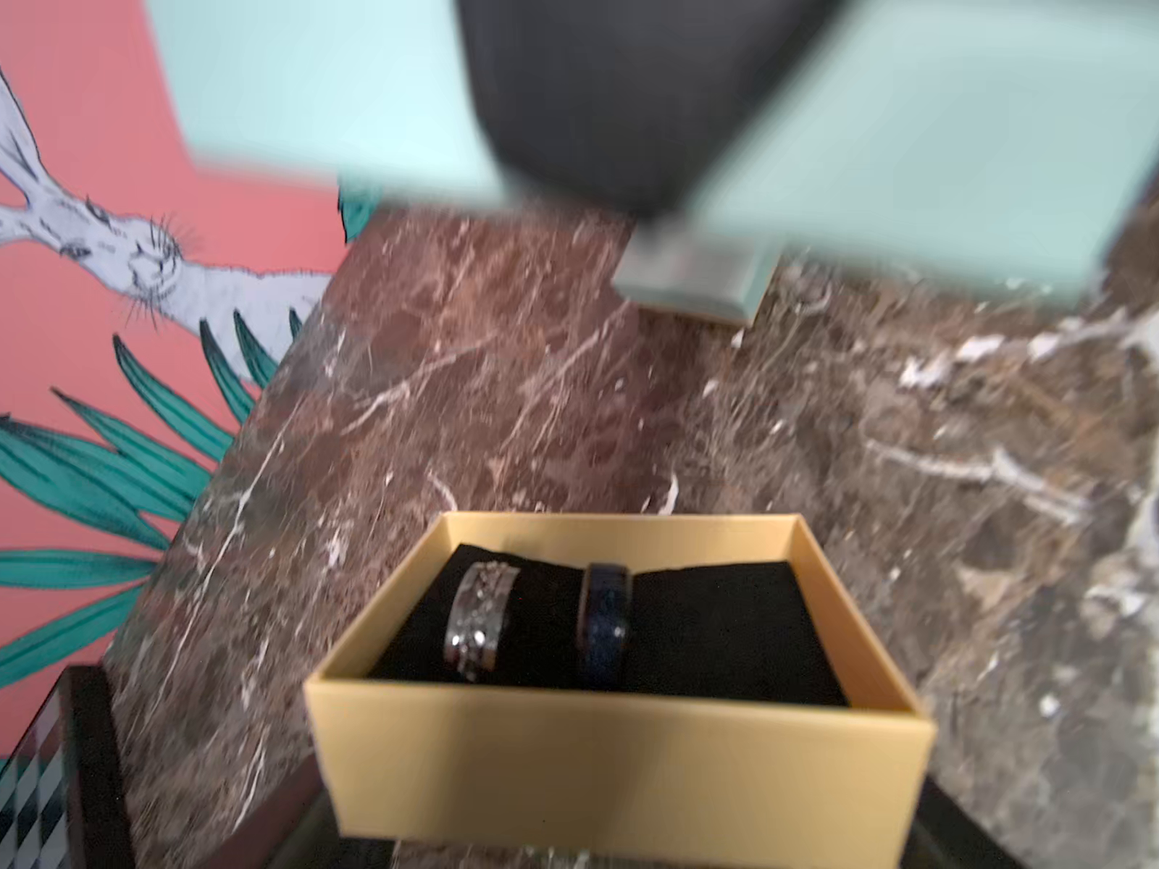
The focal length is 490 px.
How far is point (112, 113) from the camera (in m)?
0.400
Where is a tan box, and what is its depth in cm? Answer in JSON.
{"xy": [810, 762], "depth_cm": 5.4}
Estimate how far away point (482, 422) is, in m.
0.330
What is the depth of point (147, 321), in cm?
45.5
